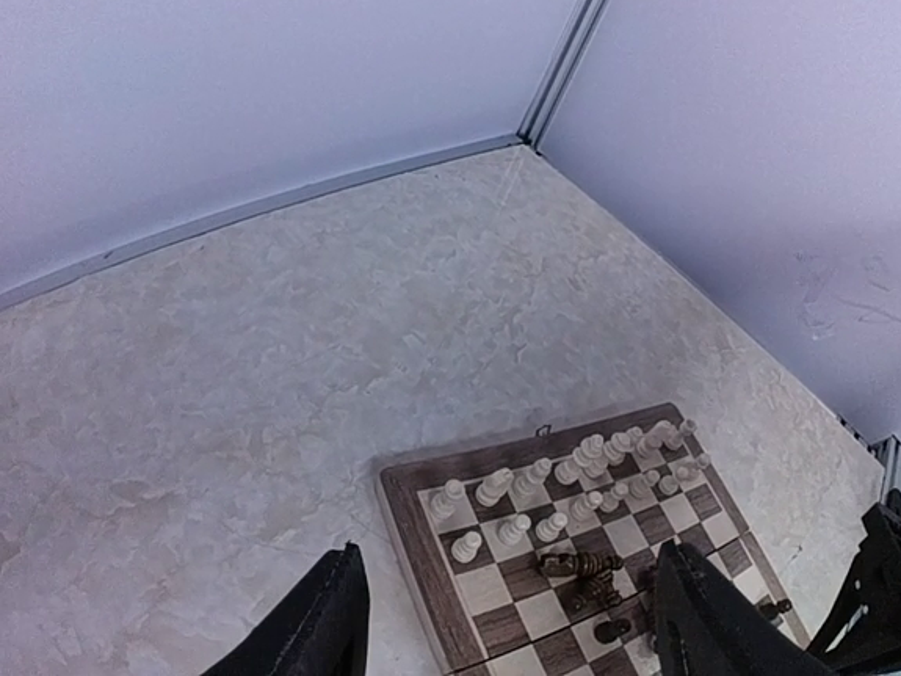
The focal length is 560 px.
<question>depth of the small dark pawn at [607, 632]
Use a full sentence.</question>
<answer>The small dark pawn at [607, 632] appears at a camera distance of 31.9cm.</answer>
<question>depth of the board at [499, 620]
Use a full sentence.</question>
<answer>The board at [499, 620] appears at a camera distance of 30.9cm.</answer>
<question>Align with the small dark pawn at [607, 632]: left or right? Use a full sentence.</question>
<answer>For alignment with the small dark pawn at [607, 632], the direction of travel is right.</answer>
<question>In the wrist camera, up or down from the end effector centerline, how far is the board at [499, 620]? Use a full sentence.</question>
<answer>According to the wrist camera, the board at [499, 620] sits relative to the claw's center line at 22.9cm down.</answer>
